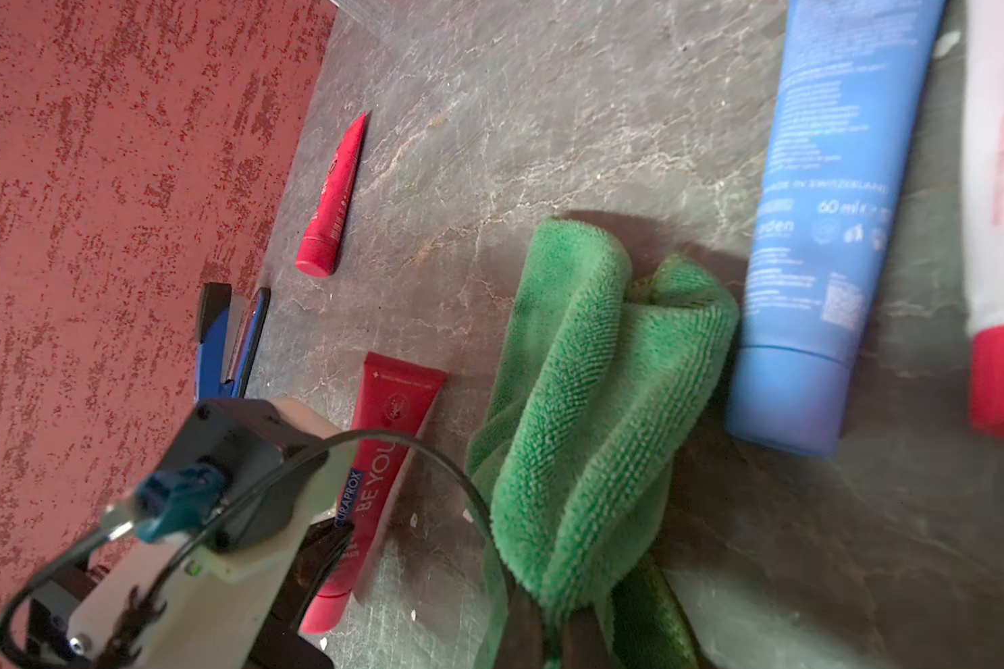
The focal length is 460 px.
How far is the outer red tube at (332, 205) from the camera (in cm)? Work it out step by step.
Actual size ≈ 15.1 cm
Edges: (312, 275), (359, 117)
Apparent size = sqrt((359 - 312)^2 + (275 - 117)^2) = 165 px
Depth = focal length * actual size / apparent size = 460 * 15.1 / 165 = 42.1 cm
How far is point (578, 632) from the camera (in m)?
0.078
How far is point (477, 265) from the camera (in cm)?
26.5
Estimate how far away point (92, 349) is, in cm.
53.2
